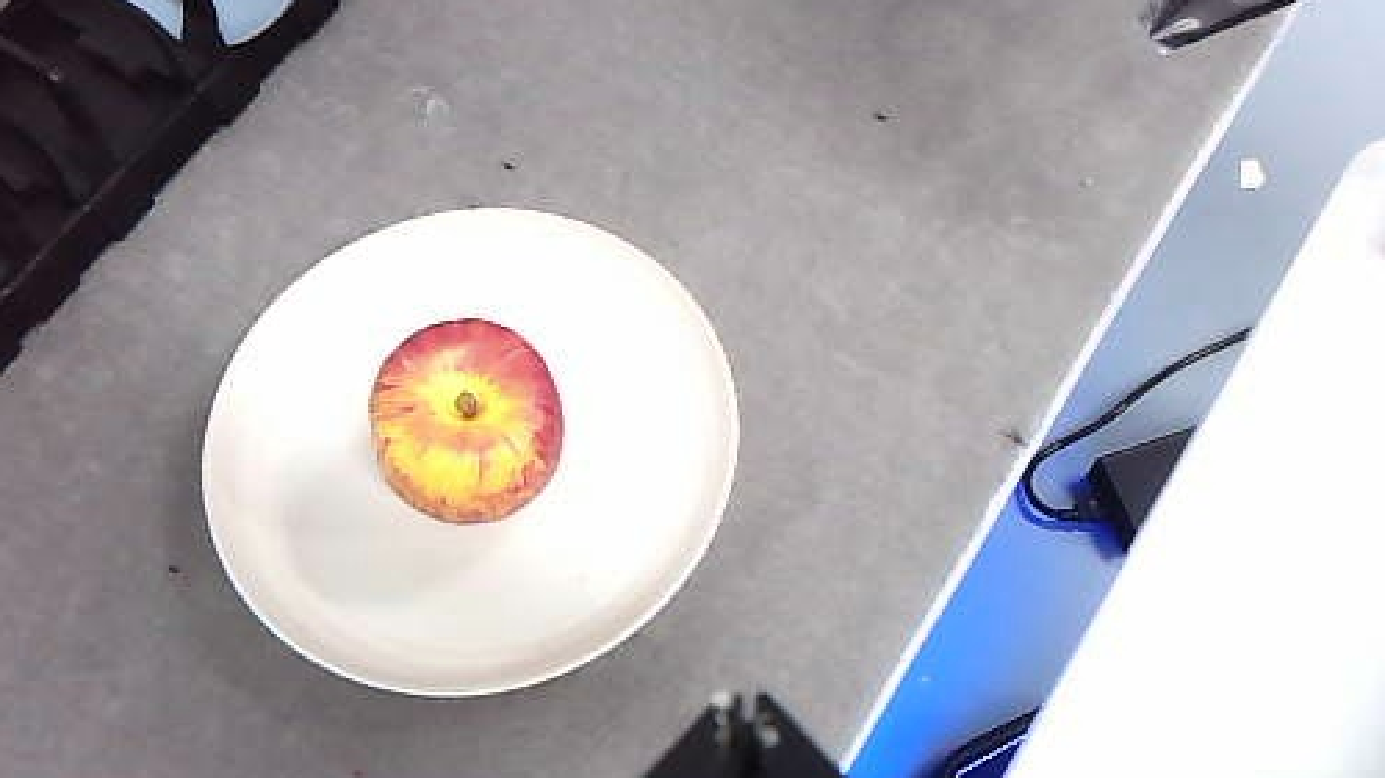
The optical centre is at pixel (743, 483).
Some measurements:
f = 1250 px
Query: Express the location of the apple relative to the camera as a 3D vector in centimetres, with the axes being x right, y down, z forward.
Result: [-10.1, -2.7, 46.0]
